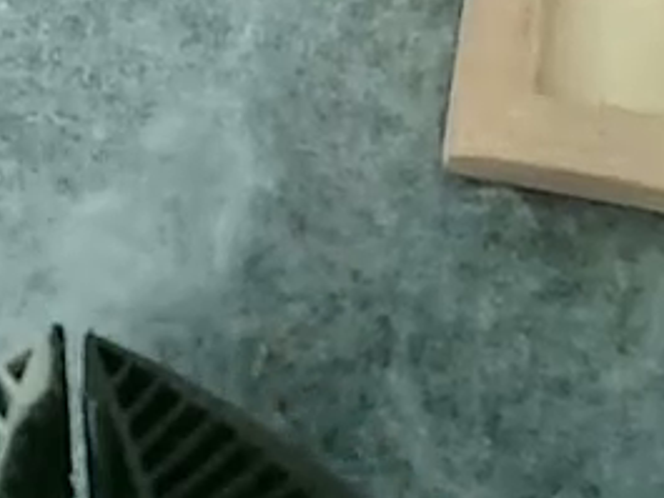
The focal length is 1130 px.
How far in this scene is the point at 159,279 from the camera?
0.504ft

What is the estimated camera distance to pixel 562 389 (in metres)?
0.156

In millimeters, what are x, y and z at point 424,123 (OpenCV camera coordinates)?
(13, -18, 162)

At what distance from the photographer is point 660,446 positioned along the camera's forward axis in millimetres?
156

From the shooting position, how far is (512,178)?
158mm

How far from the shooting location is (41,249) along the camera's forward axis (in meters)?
0.153

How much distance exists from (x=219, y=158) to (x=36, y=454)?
0.199ft

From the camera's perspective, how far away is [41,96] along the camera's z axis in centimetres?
15.7

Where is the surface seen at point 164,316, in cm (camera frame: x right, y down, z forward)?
(-2.3, 0.9, 15.3)

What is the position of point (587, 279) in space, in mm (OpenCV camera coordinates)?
(34, 4, 160)

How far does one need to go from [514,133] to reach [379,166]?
0.062 ft

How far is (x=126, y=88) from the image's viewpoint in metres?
0.159

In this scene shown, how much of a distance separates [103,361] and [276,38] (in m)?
0.061

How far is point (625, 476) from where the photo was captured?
6.10 inches

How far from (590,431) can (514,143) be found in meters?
0.039

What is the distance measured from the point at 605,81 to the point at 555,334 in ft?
0.118

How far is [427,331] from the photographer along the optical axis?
6.14 inches

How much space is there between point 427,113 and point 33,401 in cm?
7.6
